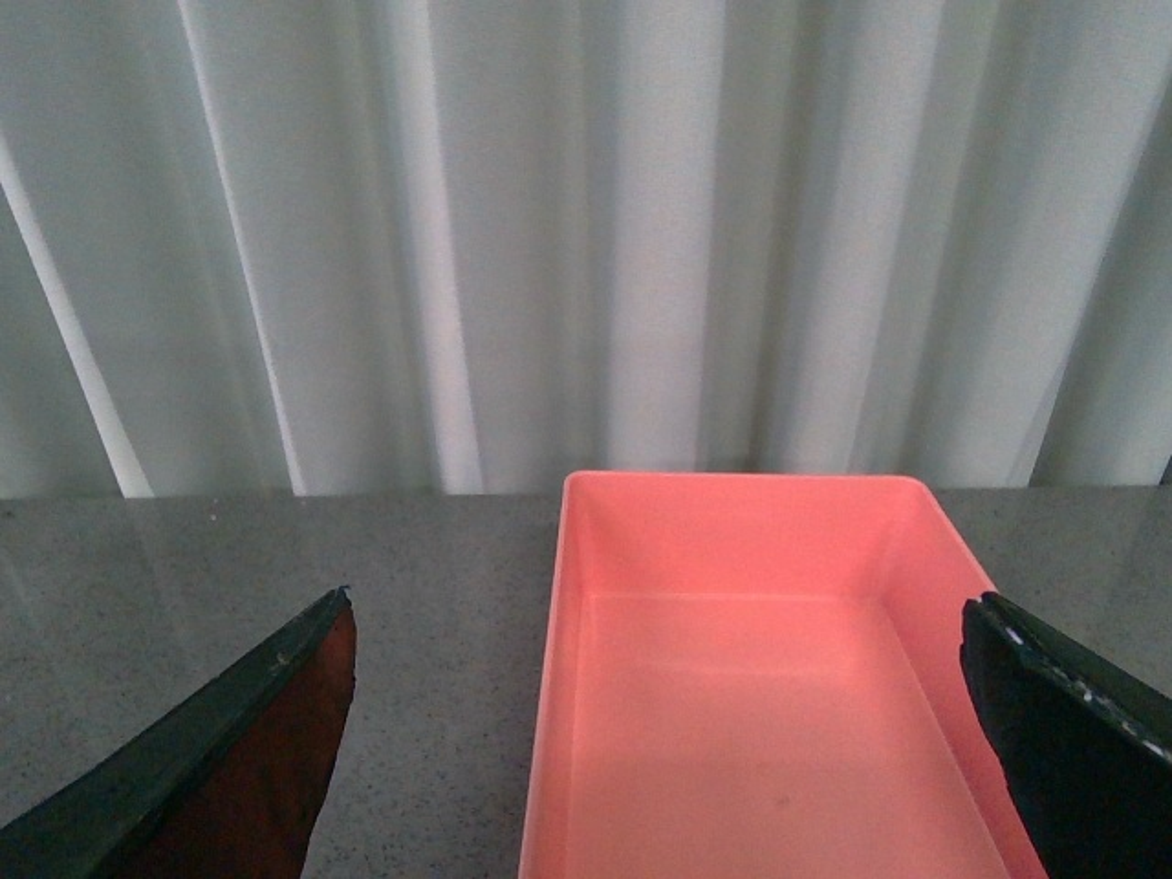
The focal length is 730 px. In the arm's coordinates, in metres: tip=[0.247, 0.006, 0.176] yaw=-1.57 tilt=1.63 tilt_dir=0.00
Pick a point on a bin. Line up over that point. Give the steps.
Bin: pixel (742, 535)
Spot straight below the gripper: below the image
Error right in the image ≈ 0.098 m
Error up in the image ≈ 0.362 m
Image right, in the arm's axes = (cos(yaw), sin(yaw)) = (cos(-1.57), sin(-1.57)) = (0.001, -1.000)
Image up, in the arm's axes = (-sin(yaw), cos(yaw)) = (1.000, 0.001)
Move = error right * image right + error up * image up = 0.098 * (0.001, -1.000) + 0.362 * (1.000, 0.001) = (0.362, -0.098) m
New position = tip + move = (0.247, 0.006) + (0.362, -0.098) = (0.609, -0.092) m
Distance to move = sqrt(0.362^2 + (-0.098)^2) = 0.375 m
Lined up to begin with (within 0.02 m)? 0.375 >= 0.02, so no
